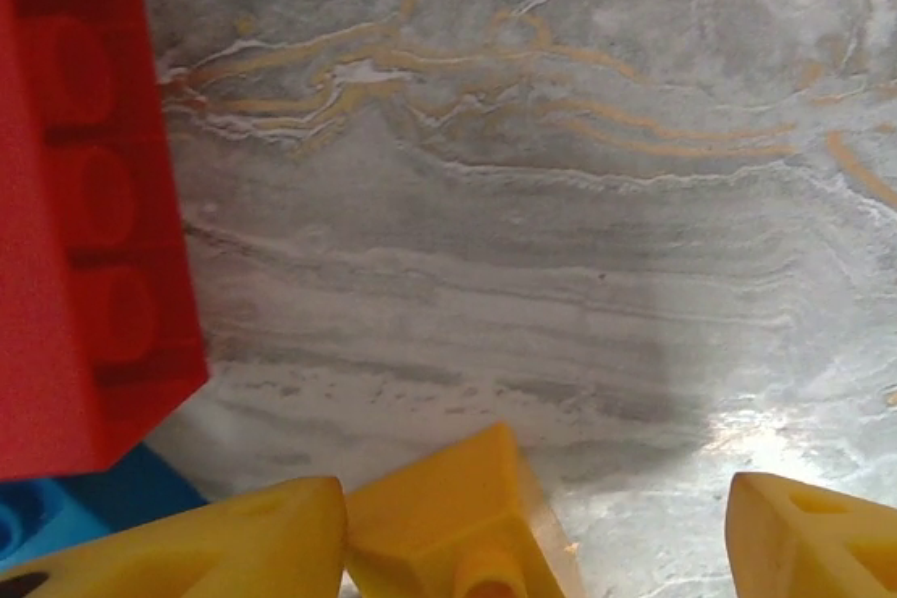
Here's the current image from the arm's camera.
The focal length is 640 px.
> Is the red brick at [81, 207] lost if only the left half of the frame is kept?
no
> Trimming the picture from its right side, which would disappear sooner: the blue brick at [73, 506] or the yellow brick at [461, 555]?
the yellow brick
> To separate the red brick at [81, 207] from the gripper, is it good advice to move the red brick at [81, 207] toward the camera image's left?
yes
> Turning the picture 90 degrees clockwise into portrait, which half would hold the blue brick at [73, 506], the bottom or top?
top
